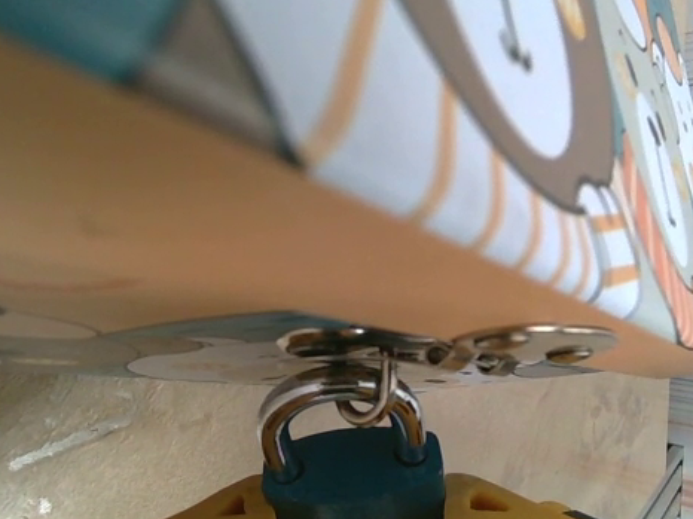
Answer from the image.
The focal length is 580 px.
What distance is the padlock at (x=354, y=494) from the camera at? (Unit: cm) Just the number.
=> 7.6
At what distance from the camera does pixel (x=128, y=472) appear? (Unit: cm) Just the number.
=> 12.6
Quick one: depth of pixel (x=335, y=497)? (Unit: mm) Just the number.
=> 76
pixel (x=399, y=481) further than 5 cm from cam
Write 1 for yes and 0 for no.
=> 1
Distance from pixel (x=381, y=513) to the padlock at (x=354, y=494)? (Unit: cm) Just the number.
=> 0.5
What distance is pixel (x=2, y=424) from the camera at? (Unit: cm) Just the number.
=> 10.7
